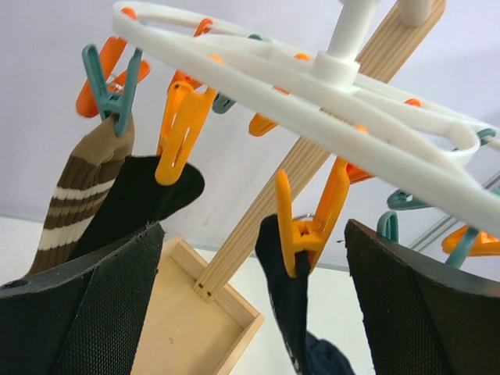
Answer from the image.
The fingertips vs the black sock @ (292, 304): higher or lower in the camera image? Higher
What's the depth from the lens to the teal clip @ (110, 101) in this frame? About 18.8 centimetres
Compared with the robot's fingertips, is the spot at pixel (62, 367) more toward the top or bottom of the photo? Bottom
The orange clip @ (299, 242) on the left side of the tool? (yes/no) No
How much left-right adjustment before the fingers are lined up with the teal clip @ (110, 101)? Left 8.7 centimetres
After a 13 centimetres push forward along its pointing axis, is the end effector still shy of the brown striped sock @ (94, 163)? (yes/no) No
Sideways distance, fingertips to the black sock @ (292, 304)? Right 2.1 centimetres
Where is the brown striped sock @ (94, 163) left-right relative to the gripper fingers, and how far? Left 10.3 centimetres
